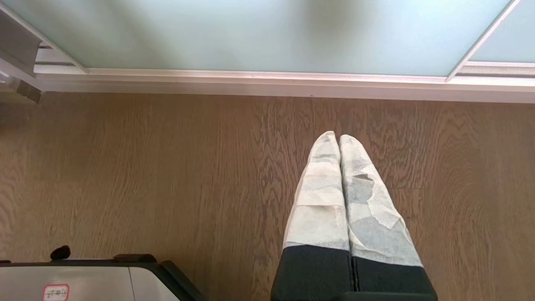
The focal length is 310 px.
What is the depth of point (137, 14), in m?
0.532
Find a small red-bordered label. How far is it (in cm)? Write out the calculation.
Location: (55, 294)
Endpoints: (42, 294), (68, 294)
Apparent span = 68 − 42 = 26 px
Physical span ≈ 3.5 cm
Depth = focal length × physical span ÷ apparent span = 310 × 3.5 ÷ 26 = 41.7 cm
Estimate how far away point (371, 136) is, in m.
0.761
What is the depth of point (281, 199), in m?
0.721
